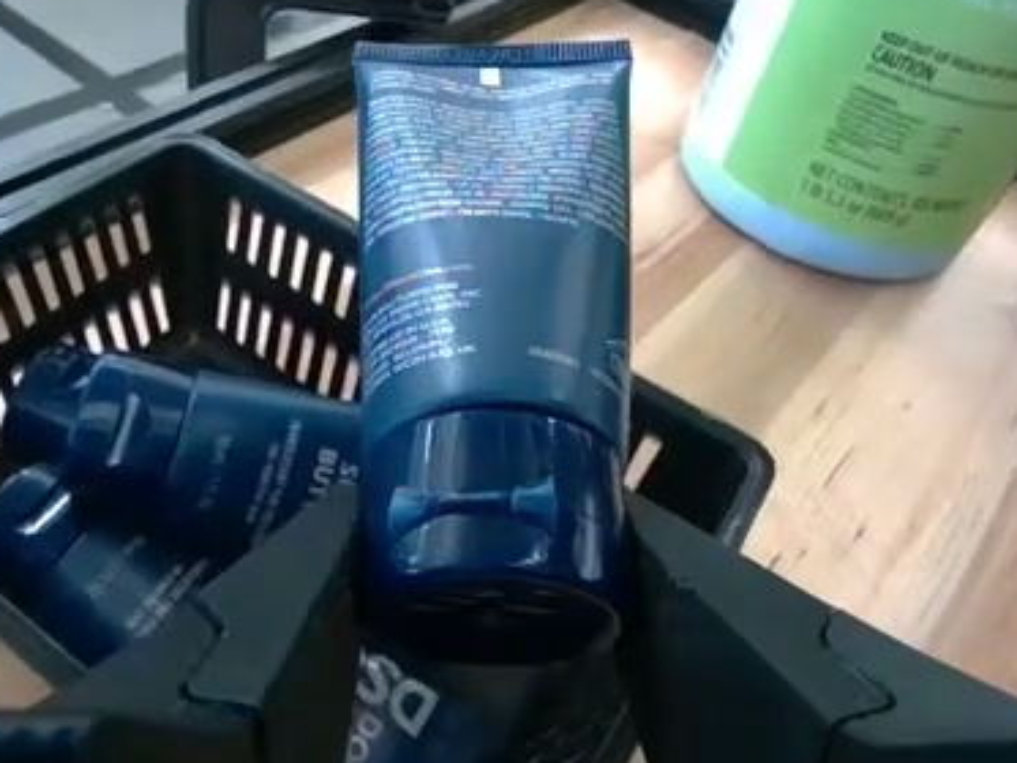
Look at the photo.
the dark blue printed tube seen at 494,123 len ... 7 cm
the dark blue printed tube seen at 494,123 - width ... 3 cm
straight-line distance the dark blue printed tube seen at 494,123 to the tall pale-green cylinder seen at 936,9 ... 20 cm
farther one between the tall pale-green cylinder and the dark blue printed tube seen at 494,123 ... the tall pale-green cylinder
